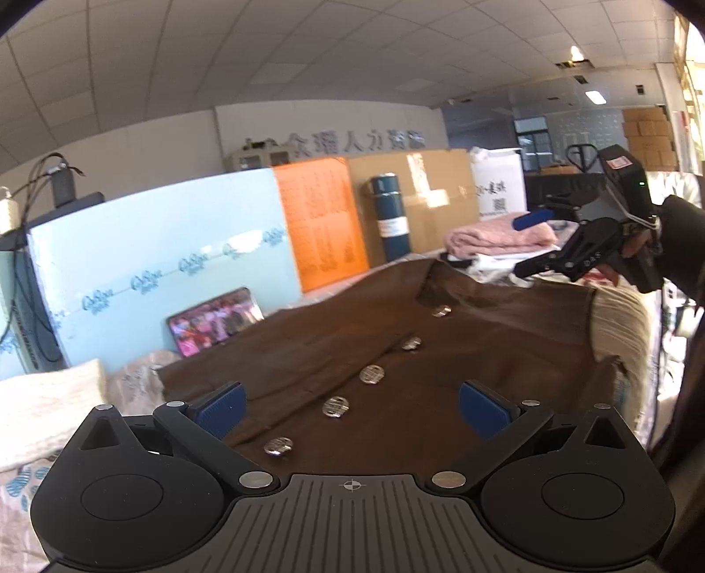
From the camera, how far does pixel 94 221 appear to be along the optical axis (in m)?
0.362

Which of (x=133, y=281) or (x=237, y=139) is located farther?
(x=237, y=139)

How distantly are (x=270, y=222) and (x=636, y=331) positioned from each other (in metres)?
0.603

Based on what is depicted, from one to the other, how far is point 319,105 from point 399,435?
514.8 cm

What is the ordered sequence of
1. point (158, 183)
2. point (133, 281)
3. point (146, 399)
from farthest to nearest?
point (158, 183)
point (133, 281)
point (146, 399)

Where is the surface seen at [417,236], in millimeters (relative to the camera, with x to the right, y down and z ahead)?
(167, -180, 855)

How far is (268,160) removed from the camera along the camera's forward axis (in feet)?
11.921

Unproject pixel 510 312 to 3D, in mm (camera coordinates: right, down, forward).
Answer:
(180, 10, 353)

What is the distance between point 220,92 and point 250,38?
1.226m

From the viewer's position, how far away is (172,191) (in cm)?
45.4

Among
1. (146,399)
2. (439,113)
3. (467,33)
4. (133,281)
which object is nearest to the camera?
(146,399)

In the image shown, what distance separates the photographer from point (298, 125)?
164.12 inches

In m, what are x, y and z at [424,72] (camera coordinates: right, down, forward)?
(0.961, -3.204, 3.669)

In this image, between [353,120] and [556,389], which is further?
[353,120]

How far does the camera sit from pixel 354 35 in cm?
245.7

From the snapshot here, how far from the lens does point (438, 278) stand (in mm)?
505

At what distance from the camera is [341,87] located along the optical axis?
3.910 m

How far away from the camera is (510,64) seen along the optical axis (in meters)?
3.279

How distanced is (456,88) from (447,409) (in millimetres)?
5809

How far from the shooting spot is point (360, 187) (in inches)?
29.75

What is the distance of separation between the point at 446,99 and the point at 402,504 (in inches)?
255.27

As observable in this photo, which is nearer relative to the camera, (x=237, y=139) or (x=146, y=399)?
(x=146, y=399)

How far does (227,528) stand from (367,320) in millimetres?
388
